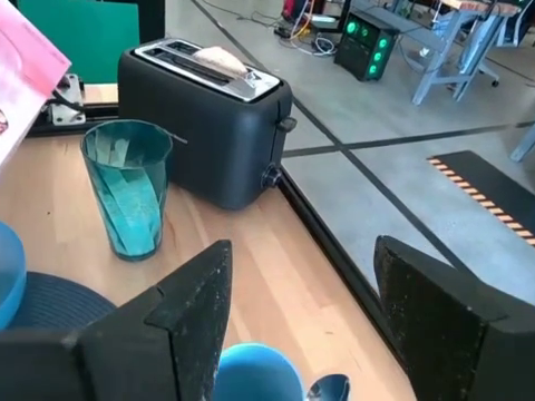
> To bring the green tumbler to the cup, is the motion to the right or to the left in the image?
right
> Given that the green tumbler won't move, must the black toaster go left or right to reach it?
left
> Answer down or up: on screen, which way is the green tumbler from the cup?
up
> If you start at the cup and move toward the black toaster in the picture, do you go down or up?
up
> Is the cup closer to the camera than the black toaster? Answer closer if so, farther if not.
closer
